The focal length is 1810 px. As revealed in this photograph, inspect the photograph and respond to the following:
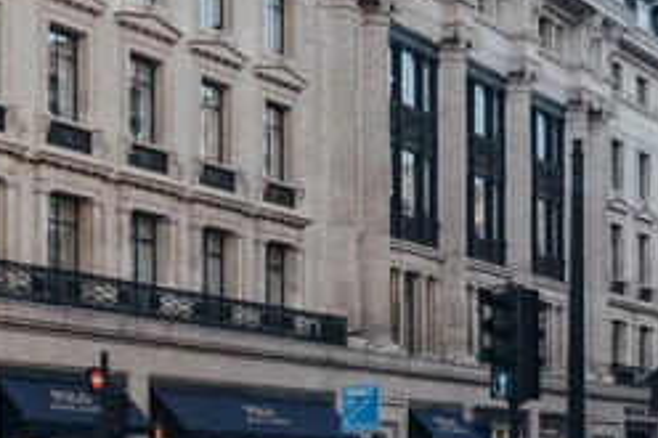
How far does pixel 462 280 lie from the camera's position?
53470 mm

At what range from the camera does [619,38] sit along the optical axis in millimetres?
67107

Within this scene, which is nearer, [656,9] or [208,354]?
[208,354]

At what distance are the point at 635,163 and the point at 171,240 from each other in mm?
32633

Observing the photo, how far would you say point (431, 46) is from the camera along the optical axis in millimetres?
53297

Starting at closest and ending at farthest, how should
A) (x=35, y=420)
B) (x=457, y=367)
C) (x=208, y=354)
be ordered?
(x=35, y=420) → (x=208, y=354) → (x=457, y=367)

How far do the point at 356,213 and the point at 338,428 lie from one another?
6.25 m

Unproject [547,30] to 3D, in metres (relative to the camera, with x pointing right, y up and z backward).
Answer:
(7.39, 6.37, -62.25)

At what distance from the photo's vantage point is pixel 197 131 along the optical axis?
42.0m

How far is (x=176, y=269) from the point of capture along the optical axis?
1598 inches

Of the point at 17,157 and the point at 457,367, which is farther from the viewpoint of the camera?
the point at 457,367

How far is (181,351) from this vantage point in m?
39.9

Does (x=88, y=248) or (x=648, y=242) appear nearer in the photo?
(x=88, y=248)

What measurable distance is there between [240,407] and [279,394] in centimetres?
241

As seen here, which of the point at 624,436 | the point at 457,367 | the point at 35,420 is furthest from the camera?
the point at 624,436

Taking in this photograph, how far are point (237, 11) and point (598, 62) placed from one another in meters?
24.4

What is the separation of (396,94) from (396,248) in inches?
170

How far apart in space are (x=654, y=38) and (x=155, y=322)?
119 ft

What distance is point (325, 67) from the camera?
47.4 meters

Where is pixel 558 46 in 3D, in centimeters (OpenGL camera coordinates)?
(784, 590, -6292)

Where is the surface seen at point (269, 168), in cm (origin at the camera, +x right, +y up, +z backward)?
(-149, 126, -4519)

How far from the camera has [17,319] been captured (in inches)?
1348

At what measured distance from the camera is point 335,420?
147 ft
